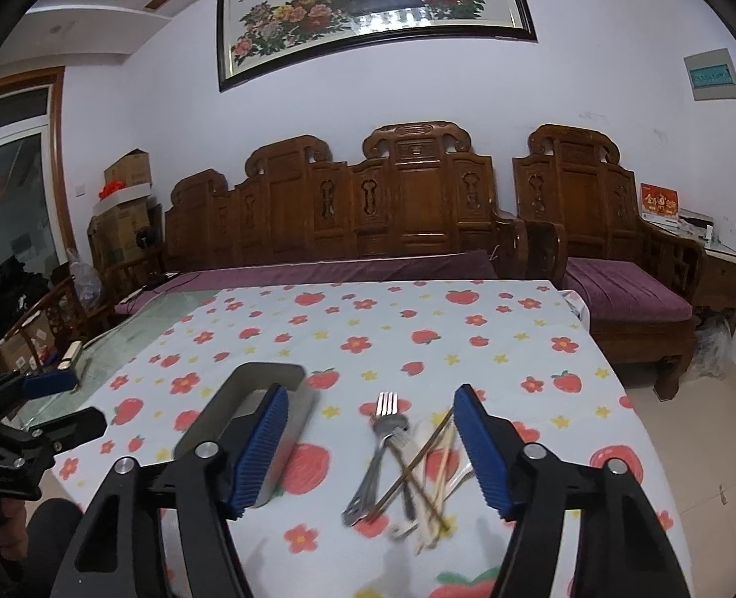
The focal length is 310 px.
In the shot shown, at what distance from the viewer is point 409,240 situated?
4.623ft

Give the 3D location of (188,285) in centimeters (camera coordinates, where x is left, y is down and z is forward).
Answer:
(101.8, -8.8, 151.6)

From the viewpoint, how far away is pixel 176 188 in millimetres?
1729

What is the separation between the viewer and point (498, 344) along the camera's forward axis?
49.9 cm

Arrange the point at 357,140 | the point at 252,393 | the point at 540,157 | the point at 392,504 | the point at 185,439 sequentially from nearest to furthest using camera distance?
1. the point at 392,504
2. the point at 185,439
3. the point at 252,393
4. the point at 540,157
5. the point at 357,140

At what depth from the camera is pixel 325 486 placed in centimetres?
28.9

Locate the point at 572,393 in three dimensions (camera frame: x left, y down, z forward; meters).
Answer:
(-0.296, 0.133, 0.352)

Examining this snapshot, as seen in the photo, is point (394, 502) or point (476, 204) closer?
point (394, 502)

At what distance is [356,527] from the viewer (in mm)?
239

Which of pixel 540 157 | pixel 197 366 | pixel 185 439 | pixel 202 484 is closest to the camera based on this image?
pixel 202 484

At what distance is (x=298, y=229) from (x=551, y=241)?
120.2 centimetres

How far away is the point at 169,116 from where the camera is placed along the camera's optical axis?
5.104 feet

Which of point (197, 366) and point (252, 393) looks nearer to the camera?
point (252, 393)

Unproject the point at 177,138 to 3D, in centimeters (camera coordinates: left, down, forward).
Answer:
(133.2, -114.6, 161.4)

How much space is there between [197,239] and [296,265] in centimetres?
83.4

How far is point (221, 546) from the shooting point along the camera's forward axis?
0.135 feet

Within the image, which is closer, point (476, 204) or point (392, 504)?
point (392, 504)

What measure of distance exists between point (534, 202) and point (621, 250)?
518 mm

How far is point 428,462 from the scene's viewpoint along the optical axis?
30.5cm

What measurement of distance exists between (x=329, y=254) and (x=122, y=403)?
1207 mm

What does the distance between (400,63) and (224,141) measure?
1121 millimetres

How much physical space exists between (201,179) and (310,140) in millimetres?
808

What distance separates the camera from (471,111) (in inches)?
47.54
